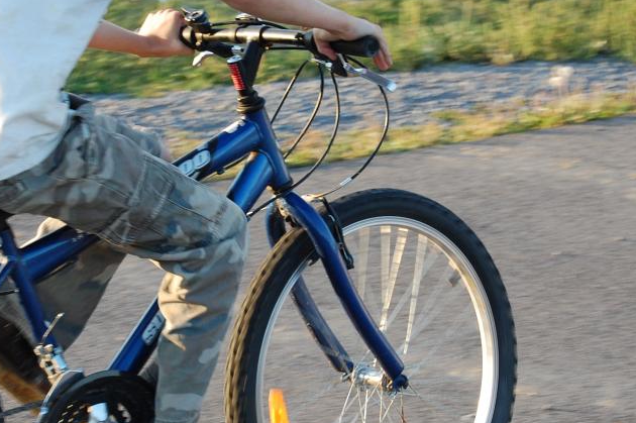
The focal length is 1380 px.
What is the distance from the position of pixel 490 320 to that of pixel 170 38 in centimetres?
111

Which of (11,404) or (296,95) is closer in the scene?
(11,404)

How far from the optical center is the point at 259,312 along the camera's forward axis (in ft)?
10.6

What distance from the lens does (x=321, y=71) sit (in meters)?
3.44

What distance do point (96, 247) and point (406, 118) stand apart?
12.3 feet

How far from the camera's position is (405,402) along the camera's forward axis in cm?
398

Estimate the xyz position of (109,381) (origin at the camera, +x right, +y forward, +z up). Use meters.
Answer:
(-0.47, 3.11, -0.38)

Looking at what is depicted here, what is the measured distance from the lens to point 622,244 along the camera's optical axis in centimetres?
534

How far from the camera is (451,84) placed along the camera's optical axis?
7.29 m

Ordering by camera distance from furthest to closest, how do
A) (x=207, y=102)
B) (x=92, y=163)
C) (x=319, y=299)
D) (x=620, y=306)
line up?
(x=207, y=102), (x=620, y=306), (x=319, y=299), (x=92, y=163)

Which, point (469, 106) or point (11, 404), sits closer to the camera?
point (11, 404)

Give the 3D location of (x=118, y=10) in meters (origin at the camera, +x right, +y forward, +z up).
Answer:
(-1.23, 8.46, 1.24)

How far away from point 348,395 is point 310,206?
57 centimetres

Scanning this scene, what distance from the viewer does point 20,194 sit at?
2882 mm

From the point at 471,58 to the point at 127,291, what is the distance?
11.3 feet

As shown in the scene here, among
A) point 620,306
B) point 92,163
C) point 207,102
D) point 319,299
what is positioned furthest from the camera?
point 207,102

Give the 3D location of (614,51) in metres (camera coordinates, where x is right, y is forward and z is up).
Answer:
(1.69, 7.92, 0.91)

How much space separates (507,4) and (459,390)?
5.01 metres

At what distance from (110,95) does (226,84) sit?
63 cm

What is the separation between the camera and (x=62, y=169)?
290cm

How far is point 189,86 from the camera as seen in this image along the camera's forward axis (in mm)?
7169

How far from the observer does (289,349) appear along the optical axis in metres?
4.34
